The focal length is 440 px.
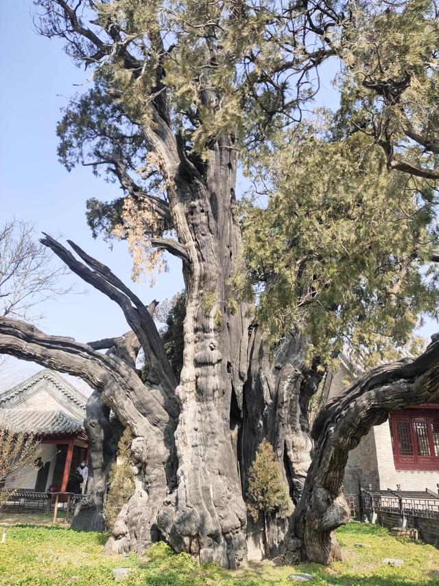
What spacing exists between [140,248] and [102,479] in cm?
626

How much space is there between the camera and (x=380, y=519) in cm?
1188

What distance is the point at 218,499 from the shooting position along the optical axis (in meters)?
7.45

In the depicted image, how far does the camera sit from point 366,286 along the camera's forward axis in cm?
655

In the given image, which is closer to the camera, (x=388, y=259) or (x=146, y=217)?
(x=388, y=259)

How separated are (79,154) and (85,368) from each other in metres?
6.68

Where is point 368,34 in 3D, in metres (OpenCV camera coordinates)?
(1.75, -3.02, 5.19)

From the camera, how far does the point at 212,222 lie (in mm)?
10438

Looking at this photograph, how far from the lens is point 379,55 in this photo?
493 cm

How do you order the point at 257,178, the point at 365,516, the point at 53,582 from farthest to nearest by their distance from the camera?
the point at 365,516
the point at 257,178
the point at 53,582

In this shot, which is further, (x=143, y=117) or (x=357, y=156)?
(x=143, y=117)

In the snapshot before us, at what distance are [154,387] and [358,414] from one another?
18.5 ft

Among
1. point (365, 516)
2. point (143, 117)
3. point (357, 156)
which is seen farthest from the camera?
point (365, 516)

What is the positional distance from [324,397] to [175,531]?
7744 mm

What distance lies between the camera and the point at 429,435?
15.6 metres

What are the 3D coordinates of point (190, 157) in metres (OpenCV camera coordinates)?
(-0.70, -3.24, 10.63)

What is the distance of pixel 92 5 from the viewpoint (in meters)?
8.94

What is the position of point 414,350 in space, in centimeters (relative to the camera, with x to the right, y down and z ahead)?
(384, 112, 874)

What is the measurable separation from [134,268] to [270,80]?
16.8 ft

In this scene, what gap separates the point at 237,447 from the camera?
9.50 m

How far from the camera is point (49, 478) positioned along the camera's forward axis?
1812 cm

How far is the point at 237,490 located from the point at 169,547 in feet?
4.89

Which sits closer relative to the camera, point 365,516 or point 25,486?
point 365,516
